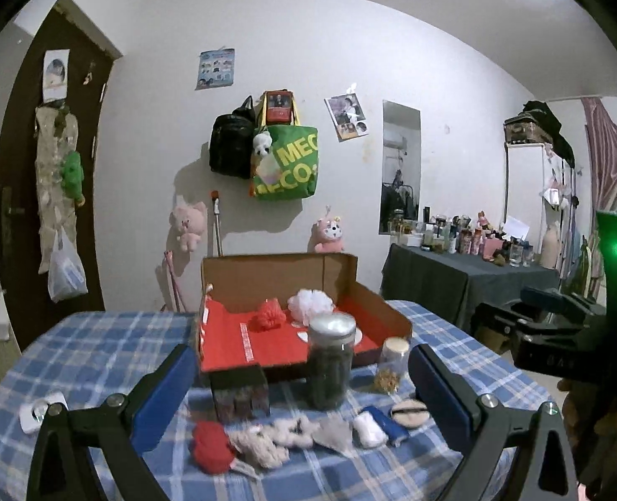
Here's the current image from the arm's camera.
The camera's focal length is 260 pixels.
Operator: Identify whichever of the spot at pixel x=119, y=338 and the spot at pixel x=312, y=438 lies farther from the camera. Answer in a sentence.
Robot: Of the two, the spot at pixel x=119, y=338 and the spot at pixel x=312, y=438, the farther is the spot at pixel x=119, y=338.
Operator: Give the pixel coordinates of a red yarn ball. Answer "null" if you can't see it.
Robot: x=211, y=447
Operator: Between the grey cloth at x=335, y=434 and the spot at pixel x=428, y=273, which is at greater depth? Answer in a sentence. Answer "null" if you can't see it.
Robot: In terms of distance to the camera, between the grey cloth at x=335, y=434 and the spot at pixel x=428, y=273 the larger belongs to the spot at pixel x=428, y=273.
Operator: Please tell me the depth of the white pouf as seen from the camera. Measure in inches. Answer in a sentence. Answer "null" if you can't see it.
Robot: In this image, the depth of the white pouf is roughly 20.7 inches.
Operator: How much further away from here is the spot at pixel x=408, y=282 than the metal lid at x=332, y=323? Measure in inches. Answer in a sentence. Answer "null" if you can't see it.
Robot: The range offset of the spot at pixel x=408, y=282 beyond the metal lid at x=332, y=323 is 41.1 inches.
